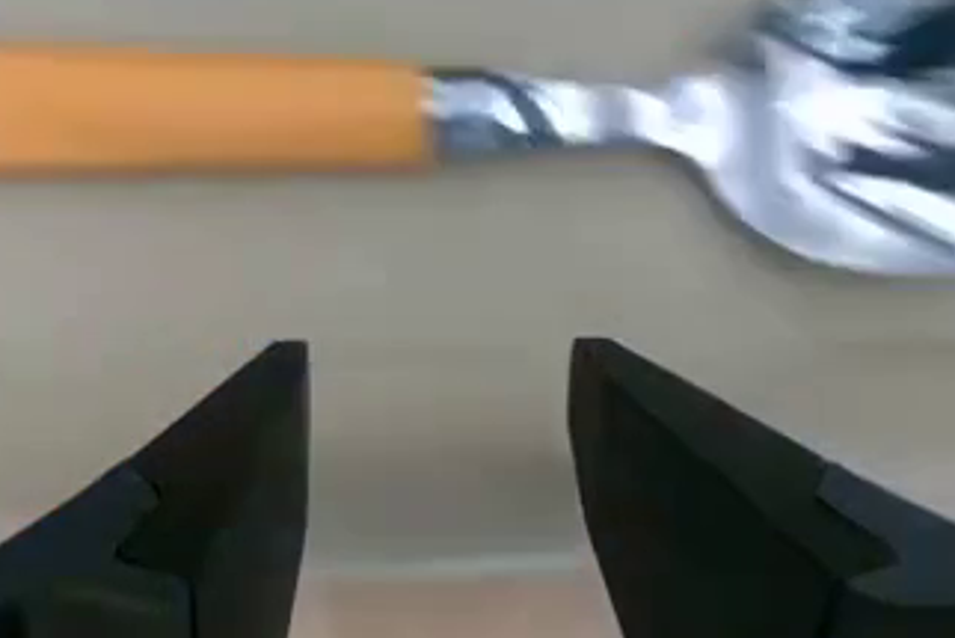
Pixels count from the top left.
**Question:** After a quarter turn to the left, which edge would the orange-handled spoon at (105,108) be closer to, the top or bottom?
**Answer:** bottom

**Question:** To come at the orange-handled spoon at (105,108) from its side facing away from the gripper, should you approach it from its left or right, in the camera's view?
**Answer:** left

